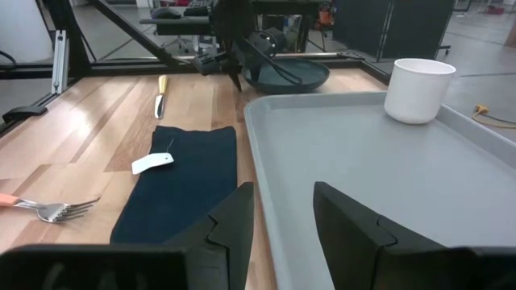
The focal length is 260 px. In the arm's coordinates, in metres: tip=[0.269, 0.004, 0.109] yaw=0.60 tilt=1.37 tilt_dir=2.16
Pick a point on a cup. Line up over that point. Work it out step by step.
Cup: at (422, 76)
Where the gripper would land: below the image
Error right in the image: about 0.234 m
Error up in the image: about 0.300 m
Image right, in the arm's axes = (cos(yaw), sin(yaw)) = (cos(0.60), sin(0.60)) = (0.825, 0.565)
Image up, in the arm's axes = (-sin(yaw), cos(yaw)) = (-0.565, 0.825)
Move = error right * image right + error up * image up = 0.234 * (0.825, 0.565) + 0.300 * (-0.565, 0.825) = (0.024, 0.380) m
New position = tip + move = (0.269, 0.004) + (0.024, 0.380) = (0.293, 0.384) m
Length of the move = sqrt(0.024^2 + 0.380^2) = 0.381 m
Lined up before the move (within 0.02 m)? 0.381 >= 0.02, so no
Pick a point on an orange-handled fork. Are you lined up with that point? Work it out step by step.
Orange-handled fork: at (56, 213)
Where the gripper would land: below the image
Error right in the image: about -0.215 m
Error up in the image: about 0.107 m
Image right, in the arm's axes = (cos(yaw), sin(yaw)) = (cos(0.60), sin(0.60)) = (0.825, 0.565)
Image up, in the arm's axes = (-sin(yaw), cos(yaw)) = (-0.565, 0.825)
Move = error right * image right + error up * image up = -0.215 * (0.825, 0.565) + 0.107 * (-0.565, 0.825) = (-0.238, -0.033) m
New position = tip + move = (0.269, 0.004) + (-0.238, -0.033) = (0.031, -0.029) m
Length of the move = sqrt((-0.238)^2 + (-0.033)^2) = 0.240 m
Lined up (within 0.02 m)? 0.240 >= 0.02, so no
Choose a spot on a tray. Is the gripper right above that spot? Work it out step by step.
Tray: at (429, 172)
Where the gripper would land: below the image
Error right in the image: about 0.213 m
Error up in the image: about 0.182 m
Image right, in the arm's axes = (cos(yaw), sin(yaw)) = (cos(0.60), sin(0.60)) = (0.825, 0.565)
Image up, in the arm's axes = (-sin(yaw), cos(yaw)) = (-0.565, 0.825)
Move = error right * image right + error up * image up = 0.213 * (0.825, 0.565) + 0.182 * (-0.565, 0.825) = (0.073, 0.270) m
New position = tip + move = (0.269, 0.004) + (0.073, 0.270) = (0.342, 0.274) m
Length of the move = sqrt(0.073^2 + 0.270^2) = 0.280 m
Lined up (within 0.02 m)? 0.280 >= 0.02, so no
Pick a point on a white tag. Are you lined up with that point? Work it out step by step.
White tag: at (156, 159)
Where the gripper would land: below the image
Error right in the image: about -0.134 m
Error up in the image: about 0.186 m
Image right, in the arm's axes = (cos(yaw), sin(yaw)) = (cos(0.60), sin(0.60)) = (0.825, 0.565)
Image up, in the arm's axes = (-sin(yaw), cos(yaw)) = (-0.565, 0.825)
Move = error right * image right + error up * image up = -0.134 * (0.825, 0.565) + 0.186 * (-0.565, 0.825) = (-0.216, 0.078) m
New position = tip + move = (0.269, 0.004) + (-0.216, 0.078) = (0.053, 0.082) m
Length of the move = sqrt((-0.216)^2 + 0.078^2) = 0.230 m
Lined up (within 0.02 m)? 0.230 >= 0.02, so no
